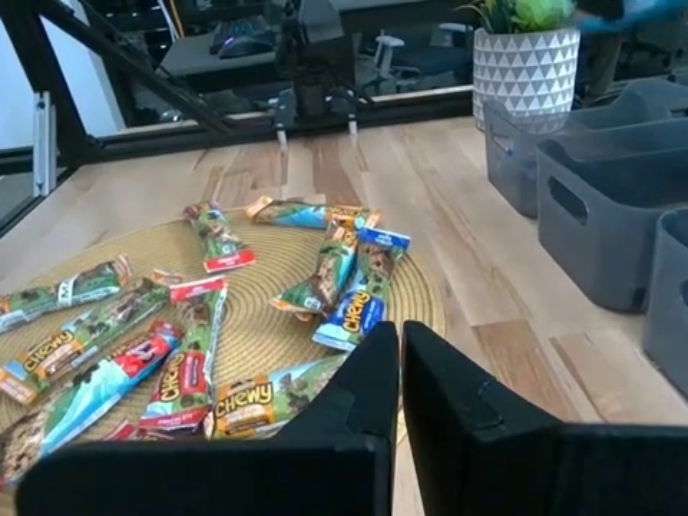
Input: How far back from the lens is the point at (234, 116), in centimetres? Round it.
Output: 76
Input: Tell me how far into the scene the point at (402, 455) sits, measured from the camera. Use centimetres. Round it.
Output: 23
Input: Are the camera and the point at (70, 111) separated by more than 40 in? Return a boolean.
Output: False
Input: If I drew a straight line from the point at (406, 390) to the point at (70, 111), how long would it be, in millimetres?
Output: 740
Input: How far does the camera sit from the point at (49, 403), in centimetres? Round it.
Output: 27
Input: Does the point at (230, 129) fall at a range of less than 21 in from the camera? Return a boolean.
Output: False
